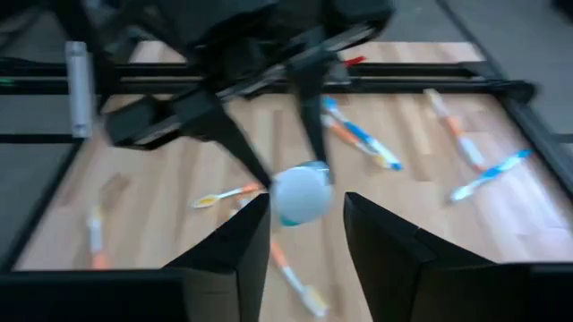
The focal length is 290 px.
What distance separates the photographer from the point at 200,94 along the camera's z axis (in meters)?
0.17

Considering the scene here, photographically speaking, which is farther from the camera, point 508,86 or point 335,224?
point 508,86

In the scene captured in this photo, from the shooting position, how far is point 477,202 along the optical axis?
40.8 centimetres

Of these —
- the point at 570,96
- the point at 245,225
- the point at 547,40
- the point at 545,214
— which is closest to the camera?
the point at 245,225

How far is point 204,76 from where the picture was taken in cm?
18.1

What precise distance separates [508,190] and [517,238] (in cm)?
7.6

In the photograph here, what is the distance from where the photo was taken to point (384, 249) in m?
0.08

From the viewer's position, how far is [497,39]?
2.33 metres

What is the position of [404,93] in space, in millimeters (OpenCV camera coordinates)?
(230, -127, 560)

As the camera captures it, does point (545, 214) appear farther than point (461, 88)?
No

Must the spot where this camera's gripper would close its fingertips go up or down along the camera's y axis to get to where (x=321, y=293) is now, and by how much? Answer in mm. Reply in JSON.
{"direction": "down", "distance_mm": 136}

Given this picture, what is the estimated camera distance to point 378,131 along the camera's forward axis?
0.50 m

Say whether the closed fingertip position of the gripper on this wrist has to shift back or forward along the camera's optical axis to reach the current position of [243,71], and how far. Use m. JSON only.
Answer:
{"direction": "forward", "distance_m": 0.058}

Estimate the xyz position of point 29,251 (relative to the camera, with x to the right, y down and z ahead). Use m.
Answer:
(-0.316, 0.115, 0.358)

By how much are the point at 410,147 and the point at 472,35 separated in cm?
253.8

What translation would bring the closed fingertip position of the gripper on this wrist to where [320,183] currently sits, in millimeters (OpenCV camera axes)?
(3, -9, 5)

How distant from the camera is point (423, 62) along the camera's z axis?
0.62 meters

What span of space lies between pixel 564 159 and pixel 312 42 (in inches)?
19.25

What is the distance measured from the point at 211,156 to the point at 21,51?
8.903ft

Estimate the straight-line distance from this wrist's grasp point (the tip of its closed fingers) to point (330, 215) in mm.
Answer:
298

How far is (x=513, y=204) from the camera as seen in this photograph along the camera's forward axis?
406 millimetres

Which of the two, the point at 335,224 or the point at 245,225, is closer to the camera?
the point at 245,225

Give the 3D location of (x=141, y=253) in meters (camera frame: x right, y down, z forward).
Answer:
(-0.177, 0.117, 0.360)

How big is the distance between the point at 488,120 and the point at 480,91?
7.7cm

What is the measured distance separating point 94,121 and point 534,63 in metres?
2.79

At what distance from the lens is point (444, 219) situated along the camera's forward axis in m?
0.39

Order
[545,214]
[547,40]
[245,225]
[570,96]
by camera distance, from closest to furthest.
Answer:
[245,225] → [545,214] → [570,96] → [547,40]
